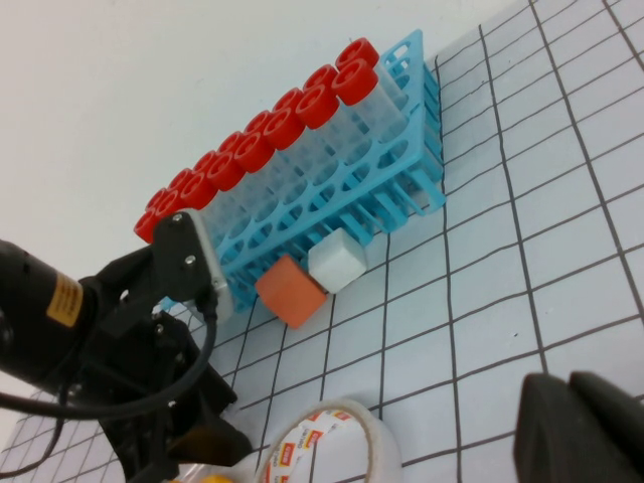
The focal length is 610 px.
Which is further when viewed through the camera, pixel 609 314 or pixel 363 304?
pixel 363 304

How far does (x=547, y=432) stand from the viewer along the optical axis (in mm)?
91

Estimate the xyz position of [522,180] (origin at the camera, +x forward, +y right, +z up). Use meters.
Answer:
(0.387, 0.132, 0.044)

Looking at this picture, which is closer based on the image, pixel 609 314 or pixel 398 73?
pixel 609 314

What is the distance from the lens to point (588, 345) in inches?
11.15

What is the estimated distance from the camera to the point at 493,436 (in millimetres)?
285

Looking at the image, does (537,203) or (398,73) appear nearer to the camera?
(537,203)

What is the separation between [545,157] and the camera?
0.387m

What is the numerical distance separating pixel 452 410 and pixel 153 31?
49.2 cm

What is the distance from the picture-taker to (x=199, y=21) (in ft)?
1.998

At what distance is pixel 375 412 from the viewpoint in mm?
341

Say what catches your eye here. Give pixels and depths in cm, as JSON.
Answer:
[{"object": "rack", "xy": [403, 171], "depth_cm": 41.2}]

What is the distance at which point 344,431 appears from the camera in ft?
1.121

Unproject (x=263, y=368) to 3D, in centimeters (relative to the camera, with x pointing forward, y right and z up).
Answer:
(43.9, -3.7, -8.6)

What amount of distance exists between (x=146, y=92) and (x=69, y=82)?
0.271ft

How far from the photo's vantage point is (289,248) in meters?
0.463

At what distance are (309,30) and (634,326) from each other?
0.442m

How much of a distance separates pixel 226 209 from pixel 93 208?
0.359 meters
